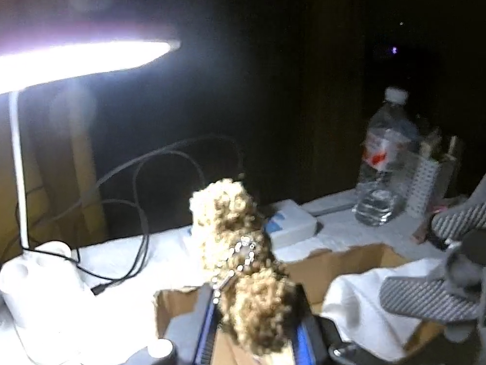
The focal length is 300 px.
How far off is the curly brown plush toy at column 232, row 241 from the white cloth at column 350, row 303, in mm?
200mm
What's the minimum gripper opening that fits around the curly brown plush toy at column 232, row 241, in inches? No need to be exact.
1in
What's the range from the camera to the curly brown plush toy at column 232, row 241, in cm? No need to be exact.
11cm
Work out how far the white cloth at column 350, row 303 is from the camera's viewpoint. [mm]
266mm
